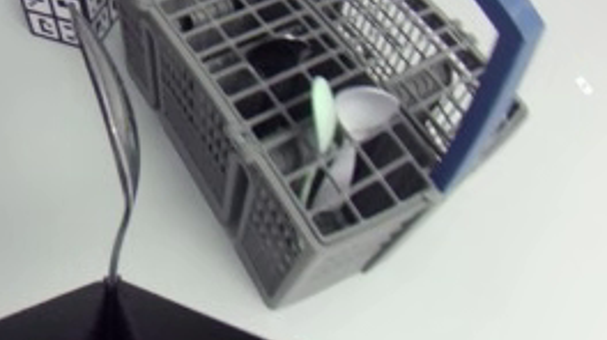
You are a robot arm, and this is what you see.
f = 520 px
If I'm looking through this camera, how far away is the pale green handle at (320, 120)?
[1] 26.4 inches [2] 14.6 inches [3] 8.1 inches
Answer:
[3]
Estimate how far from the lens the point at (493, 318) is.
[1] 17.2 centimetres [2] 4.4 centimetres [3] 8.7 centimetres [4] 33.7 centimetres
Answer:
[4]
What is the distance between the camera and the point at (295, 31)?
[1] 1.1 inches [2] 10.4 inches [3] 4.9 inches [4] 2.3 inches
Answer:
[2]
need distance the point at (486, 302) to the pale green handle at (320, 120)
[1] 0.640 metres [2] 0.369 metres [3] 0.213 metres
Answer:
[3]
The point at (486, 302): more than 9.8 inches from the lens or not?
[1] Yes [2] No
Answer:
[1]
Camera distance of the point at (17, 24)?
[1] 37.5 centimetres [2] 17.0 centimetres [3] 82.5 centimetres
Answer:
[1]
